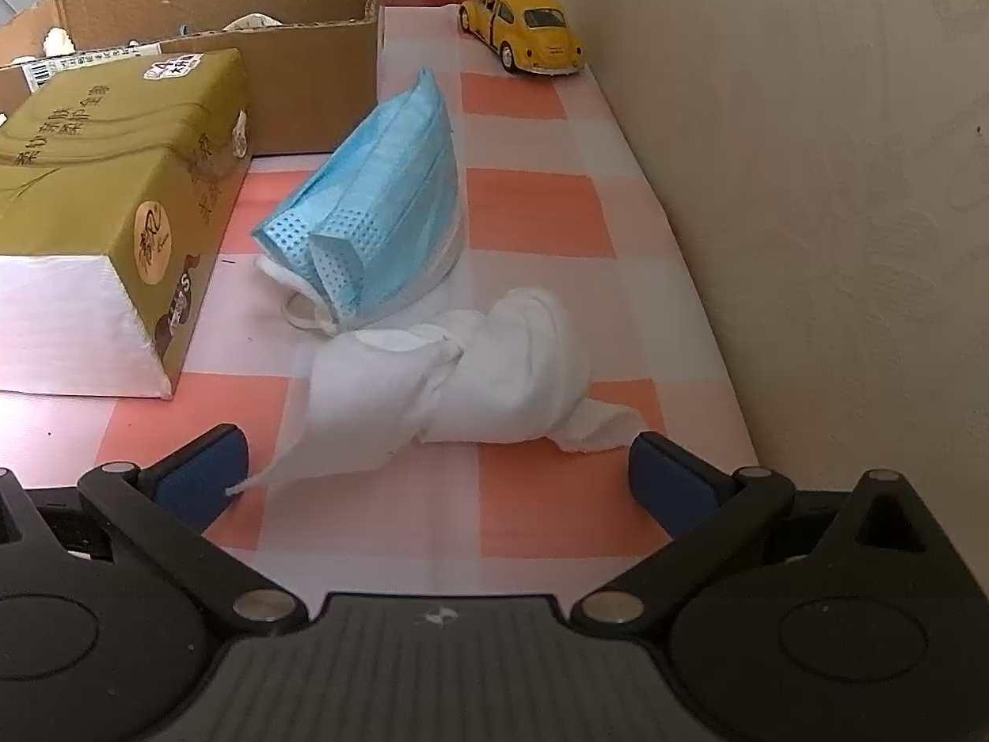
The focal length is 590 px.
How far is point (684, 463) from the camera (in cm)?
11.0
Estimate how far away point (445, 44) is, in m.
0.37
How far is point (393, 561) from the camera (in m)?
0.13
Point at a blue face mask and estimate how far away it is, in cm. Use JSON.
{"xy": [370, 232], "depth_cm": 15.2}
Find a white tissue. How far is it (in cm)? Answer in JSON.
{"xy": [467, 375], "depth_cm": 13.4}
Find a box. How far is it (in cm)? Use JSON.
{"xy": [58, 268], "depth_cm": 12.4}
